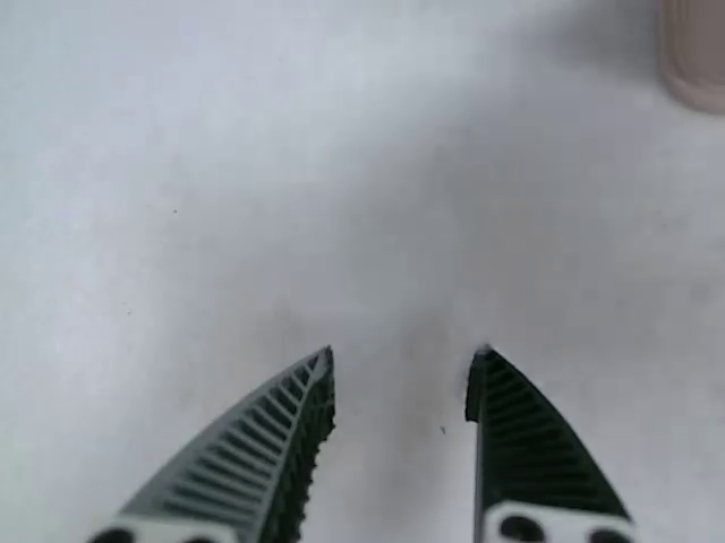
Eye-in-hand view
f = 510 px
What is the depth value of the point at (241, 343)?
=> roughly 16.0 centimetres
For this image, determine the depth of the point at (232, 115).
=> roughly 18.2 centimetres
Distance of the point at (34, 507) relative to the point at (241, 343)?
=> roughly 9.3 centimetres
